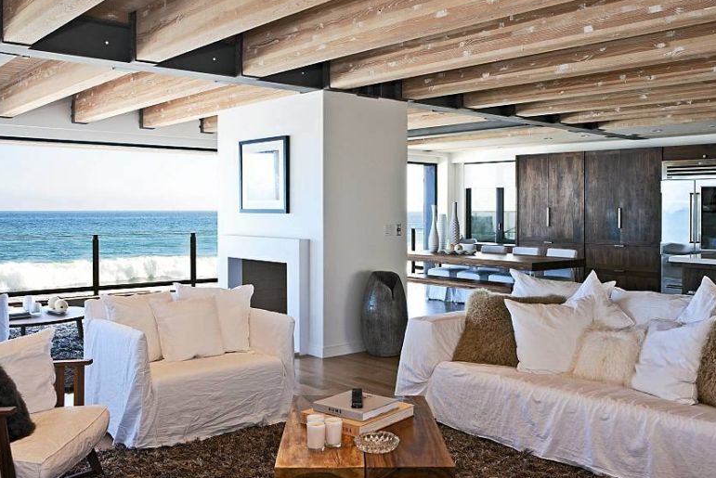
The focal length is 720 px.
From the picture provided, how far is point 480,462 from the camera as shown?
11.9 feet

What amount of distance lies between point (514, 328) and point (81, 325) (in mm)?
4607

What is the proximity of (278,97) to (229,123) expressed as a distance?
97 centimetres

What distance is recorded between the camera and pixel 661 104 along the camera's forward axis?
24.4 ft

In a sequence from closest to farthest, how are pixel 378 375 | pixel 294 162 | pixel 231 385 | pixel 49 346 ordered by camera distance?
1. pixel 49 346
2. pixel 231 385
3. pixel 378 375
4. pixel 294 162

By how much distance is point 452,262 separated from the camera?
849cm

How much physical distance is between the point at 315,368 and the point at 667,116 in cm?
514

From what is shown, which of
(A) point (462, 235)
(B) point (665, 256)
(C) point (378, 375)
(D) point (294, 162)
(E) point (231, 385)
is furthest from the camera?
(A) point (462, 235)

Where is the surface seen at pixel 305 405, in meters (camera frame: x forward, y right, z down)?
(3.36, -0.24, 0.78)

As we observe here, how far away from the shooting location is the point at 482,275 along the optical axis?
8.90 meters

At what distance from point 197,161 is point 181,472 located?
1735 cm

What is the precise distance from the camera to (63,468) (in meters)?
2.90

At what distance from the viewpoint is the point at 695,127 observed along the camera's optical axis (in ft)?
29.7

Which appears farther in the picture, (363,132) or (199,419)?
(363,132)

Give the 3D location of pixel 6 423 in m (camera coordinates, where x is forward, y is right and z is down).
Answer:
(2.82, -1.37, 0.72)

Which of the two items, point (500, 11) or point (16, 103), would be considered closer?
point (500, 11)

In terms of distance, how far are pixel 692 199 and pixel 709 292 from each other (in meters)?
6.50

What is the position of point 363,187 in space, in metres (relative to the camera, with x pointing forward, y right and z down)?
(6.55, 0.05, -0.46)

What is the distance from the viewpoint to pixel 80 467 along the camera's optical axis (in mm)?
3594

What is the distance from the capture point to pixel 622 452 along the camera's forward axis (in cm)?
334

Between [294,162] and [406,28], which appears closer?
[406,28]

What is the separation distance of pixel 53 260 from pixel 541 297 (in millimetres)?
8115

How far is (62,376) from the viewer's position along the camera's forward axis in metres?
3.59
